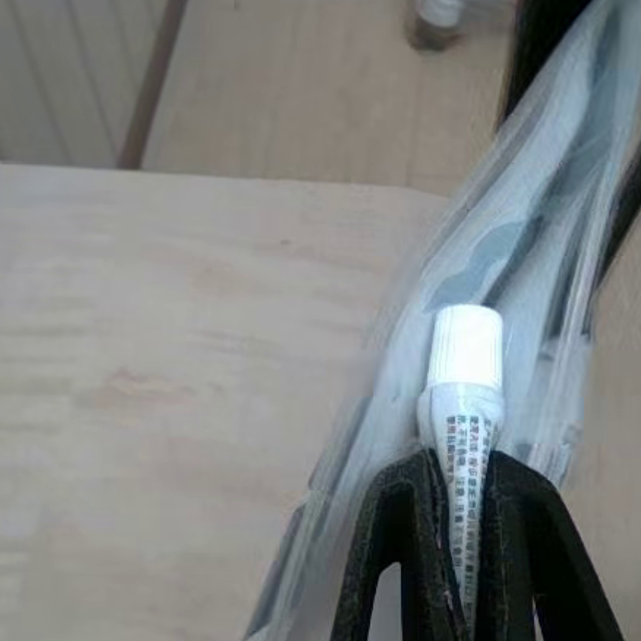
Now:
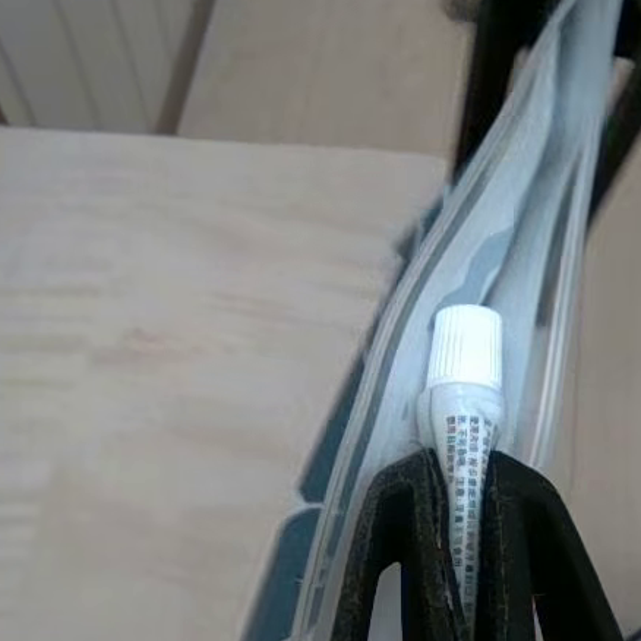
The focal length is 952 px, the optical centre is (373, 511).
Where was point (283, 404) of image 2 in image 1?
[276, 445]
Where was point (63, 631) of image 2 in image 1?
out of view
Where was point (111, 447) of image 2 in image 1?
[100, 492]
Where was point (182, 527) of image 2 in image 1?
[175, 574]
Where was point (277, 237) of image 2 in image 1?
[265, 274]
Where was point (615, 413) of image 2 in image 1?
[586, 437]
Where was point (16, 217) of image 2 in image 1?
out of view
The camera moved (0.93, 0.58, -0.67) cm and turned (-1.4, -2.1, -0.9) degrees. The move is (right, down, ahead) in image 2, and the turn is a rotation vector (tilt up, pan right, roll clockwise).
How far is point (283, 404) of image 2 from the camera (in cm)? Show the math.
In image 1: (276, 445)
Lens distortion: small
Without the rotation = (276, 445) rotated by (1.4, 2.1, 0.9) degrees = (312, 421)
Disparity in x = 312 - 283 = 29 px
Pixels from centre = 312 - 373 = -61 px
Depth = (focal length * move right - pixels from centre * move ahead) / disparity = (952 * 0.93 - (-61) * (-0.67)) / 29 = (885.36 - 40.87) / 29 = 844.49 / 29 = 29.1 cm
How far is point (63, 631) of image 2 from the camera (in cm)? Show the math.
In image 1: out of view, so can't triangulate
Depth: about 25.5 cm
